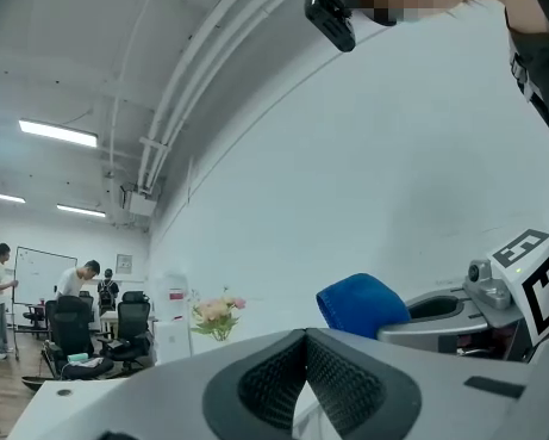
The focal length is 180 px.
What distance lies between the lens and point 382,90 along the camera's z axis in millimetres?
522

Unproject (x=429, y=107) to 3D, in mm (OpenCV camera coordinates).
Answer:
(452, -366, 391)

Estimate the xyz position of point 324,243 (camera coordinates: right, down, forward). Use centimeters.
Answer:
(16.9, 7.9, 58.5)

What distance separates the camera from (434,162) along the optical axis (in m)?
0.37

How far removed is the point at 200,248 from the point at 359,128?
136.1cm

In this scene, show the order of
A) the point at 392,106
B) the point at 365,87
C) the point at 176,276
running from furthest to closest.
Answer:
the point at 176,276, the point at 365,87, the point at 392,106

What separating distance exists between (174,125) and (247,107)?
872mm

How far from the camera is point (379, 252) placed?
1.434 feet

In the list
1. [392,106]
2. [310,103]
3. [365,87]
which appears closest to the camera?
[392,106]

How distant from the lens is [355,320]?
136mm

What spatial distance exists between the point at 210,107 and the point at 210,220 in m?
1.83

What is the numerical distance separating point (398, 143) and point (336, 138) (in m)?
0.24

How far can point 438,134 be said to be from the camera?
0.36 m

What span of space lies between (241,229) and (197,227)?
770mm

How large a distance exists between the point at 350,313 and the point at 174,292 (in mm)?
1739

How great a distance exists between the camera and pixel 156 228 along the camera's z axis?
3.64 m

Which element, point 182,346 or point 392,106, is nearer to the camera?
point 392,106

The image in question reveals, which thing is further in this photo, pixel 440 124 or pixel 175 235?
pixel 175 235

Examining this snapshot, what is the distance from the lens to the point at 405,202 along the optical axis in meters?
0.41

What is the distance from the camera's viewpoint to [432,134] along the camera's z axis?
1.239 ft

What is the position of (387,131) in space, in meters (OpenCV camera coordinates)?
(0.351, -0.297, 0.488)

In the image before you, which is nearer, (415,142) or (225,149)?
(415,142)

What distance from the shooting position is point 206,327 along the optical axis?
17.91 inches
